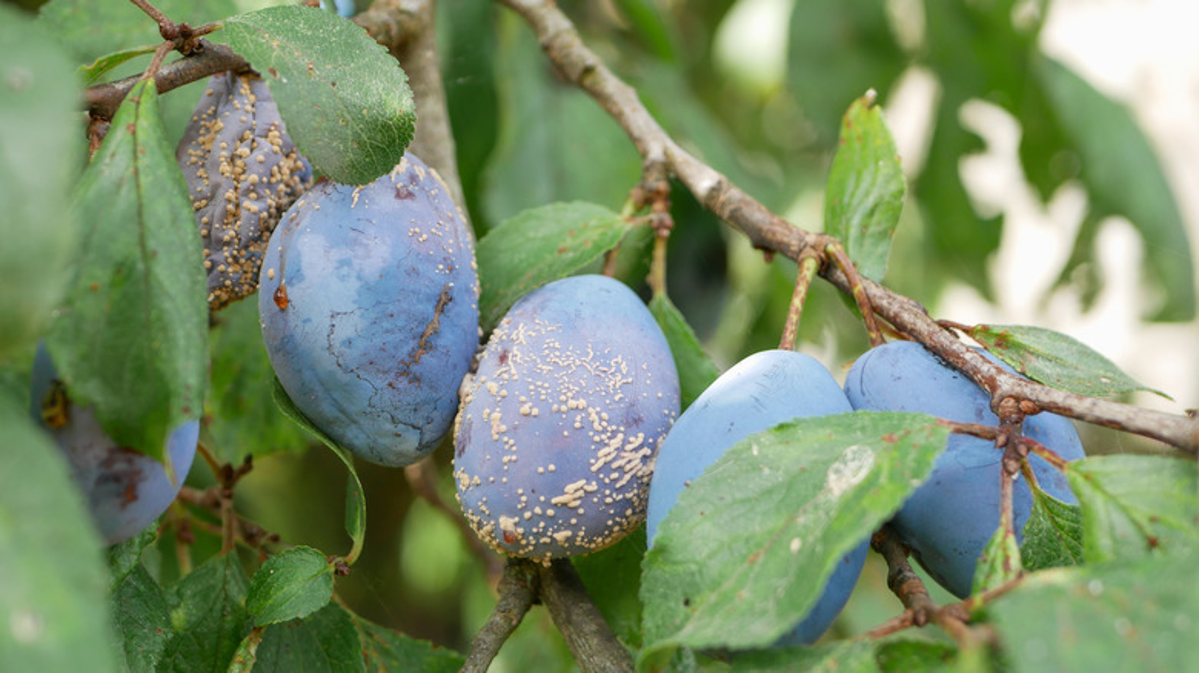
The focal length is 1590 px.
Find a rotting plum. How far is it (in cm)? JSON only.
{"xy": [372, 311], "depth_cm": 25.5}
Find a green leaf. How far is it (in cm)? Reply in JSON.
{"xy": [137, 288], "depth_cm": 20.7}
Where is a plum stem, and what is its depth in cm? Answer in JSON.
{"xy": [798, 298], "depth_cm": 26.5}
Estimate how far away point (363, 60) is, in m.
0.24
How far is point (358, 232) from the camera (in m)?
0.26
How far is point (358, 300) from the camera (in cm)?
25.4
